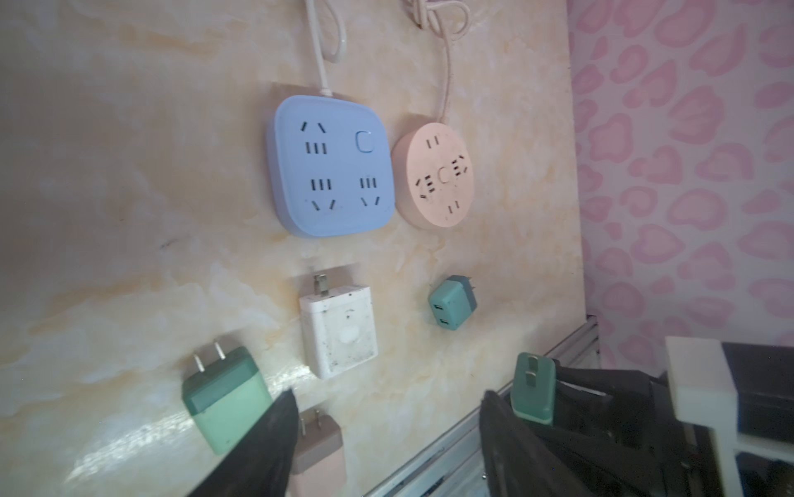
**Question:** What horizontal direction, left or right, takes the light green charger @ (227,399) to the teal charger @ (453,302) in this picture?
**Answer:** right

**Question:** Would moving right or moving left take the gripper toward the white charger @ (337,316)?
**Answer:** left

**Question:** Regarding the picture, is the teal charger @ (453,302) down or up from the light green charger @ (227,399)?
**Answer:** up

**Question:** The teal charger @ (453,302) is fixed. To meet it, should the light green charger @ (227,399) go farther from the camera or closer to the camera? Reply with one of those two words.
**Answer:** farther

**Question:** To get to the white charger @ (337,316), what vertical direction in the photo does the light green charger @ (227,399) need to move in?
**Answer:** up

